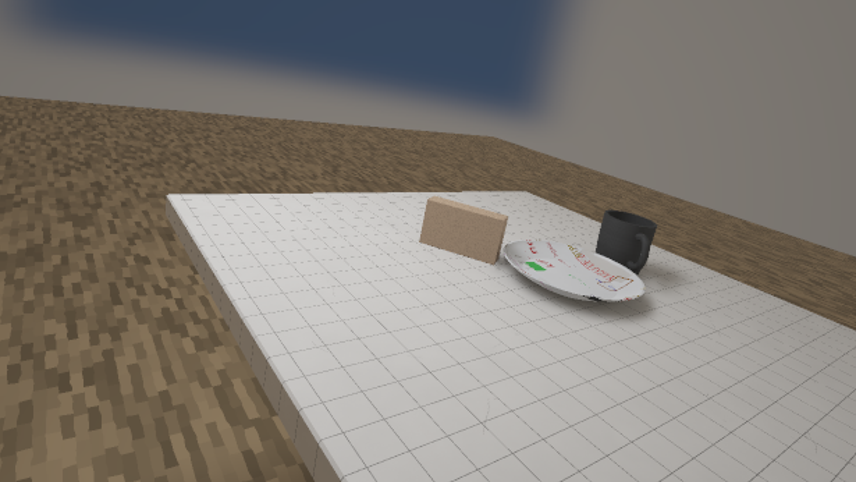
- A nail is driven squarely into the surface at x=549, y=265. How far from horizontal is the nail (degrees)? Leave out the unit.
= 89
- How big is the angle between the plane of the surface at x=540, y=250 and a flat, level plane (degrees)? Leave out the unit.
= 30
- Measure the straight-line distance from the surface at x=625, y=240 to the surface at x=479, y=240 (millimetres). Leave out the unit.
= 204
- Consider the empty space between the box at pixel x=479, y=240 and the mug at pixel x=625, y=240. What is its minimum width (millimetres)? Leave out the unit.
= 152
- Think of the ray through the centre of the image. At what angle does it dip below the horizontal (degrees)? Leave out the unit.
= 20
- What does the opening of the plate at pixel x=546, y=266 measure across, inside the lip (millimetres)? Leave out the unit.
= 168
